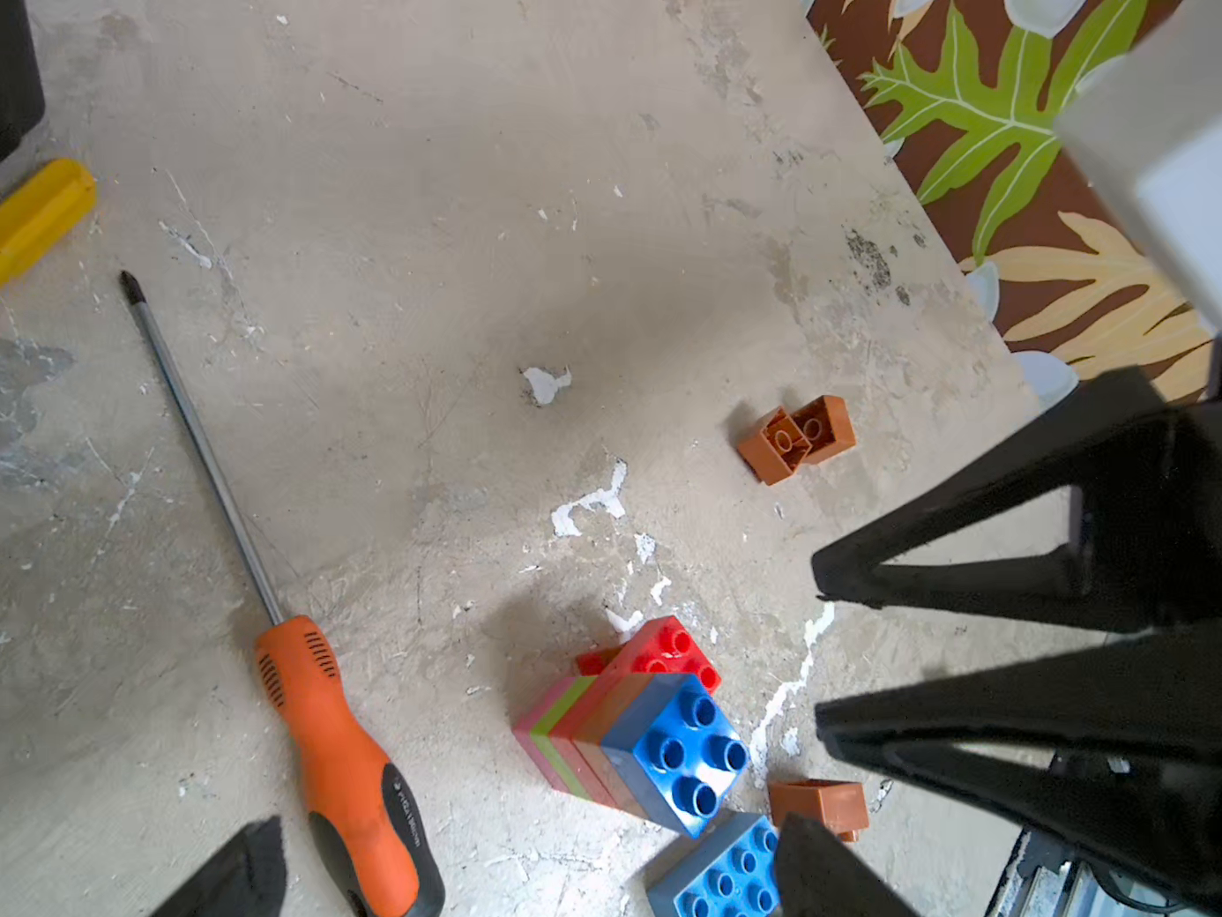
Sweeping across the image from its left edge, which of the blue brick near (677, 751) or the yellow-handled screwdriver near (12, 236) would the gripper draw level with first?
The yellow-handled screwdriver.

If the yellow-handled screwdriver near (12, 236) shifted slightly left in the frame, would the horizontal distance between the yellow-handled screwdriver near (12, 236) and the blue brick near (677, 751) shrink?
No.

